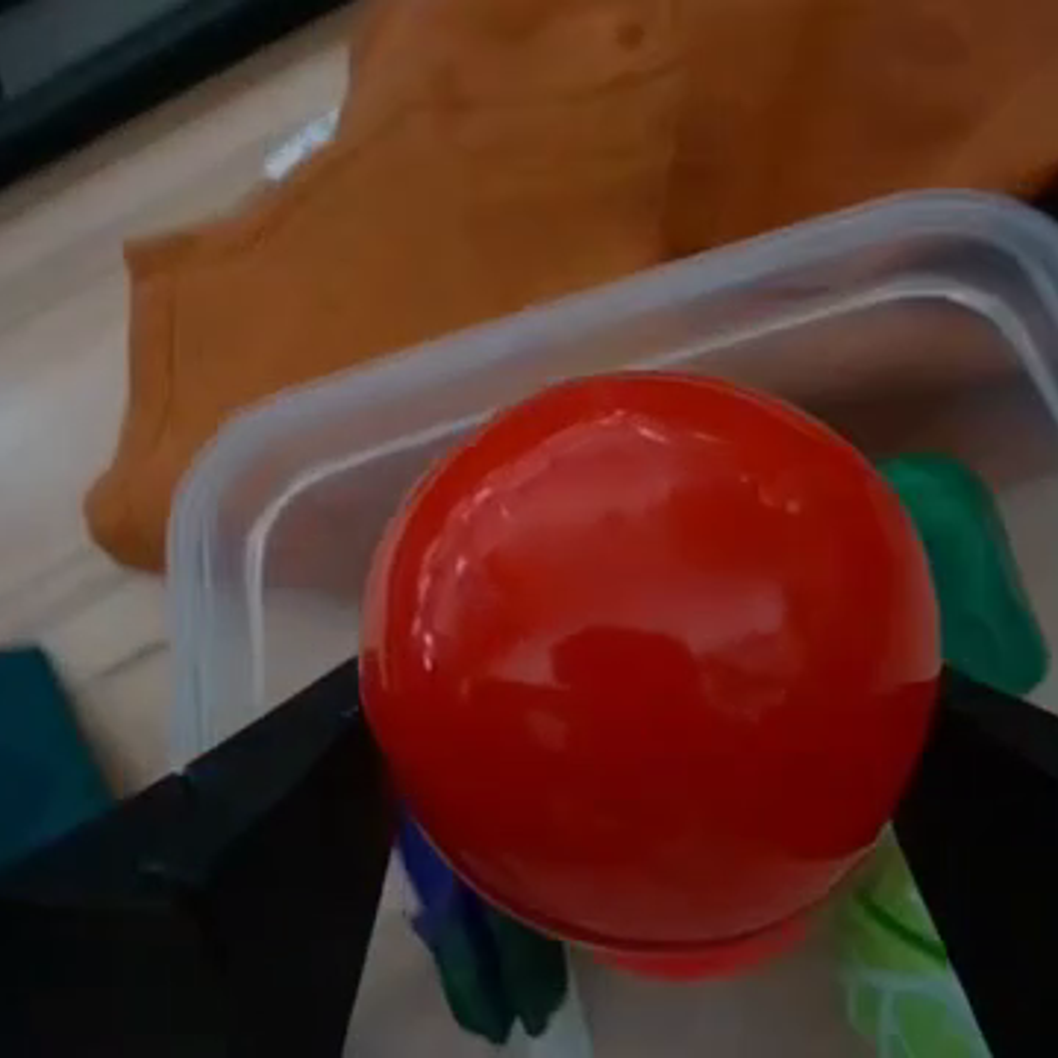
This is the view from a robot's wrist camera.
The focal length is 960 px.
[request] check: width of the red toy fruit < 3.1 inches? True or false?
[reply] true
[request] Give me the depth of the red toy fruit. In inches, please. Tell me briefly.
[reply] Relative to the camera, the red toy fruit sits at a depth of 2.7 inches.
